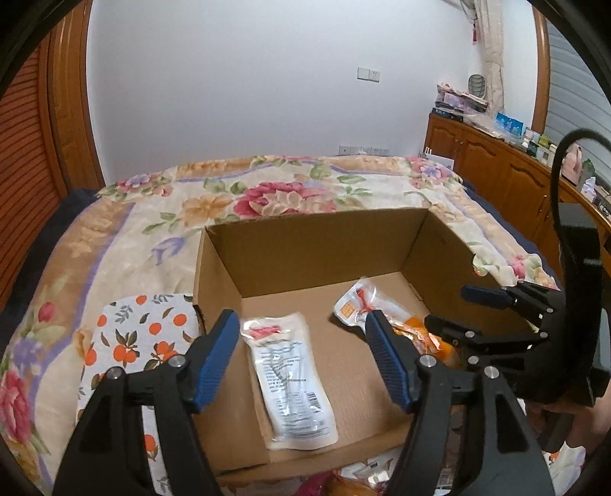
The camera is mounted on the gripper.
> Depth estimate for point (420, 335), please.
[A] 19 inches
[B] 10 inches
B
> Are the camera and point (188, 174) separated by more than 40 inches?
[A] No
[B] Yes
A
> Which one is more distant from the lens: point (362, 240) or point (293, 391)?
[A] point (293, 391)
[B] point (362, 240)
B
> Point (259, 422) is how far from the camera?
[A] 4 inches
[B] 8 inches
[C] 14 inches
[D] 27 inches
B
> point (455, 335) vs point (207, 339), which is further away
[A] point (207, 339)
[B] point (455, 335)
B
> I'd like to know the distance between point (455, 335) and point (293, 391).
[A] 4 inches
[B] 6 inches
B
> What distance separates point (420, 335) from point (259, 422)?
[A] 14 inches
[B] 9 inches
B
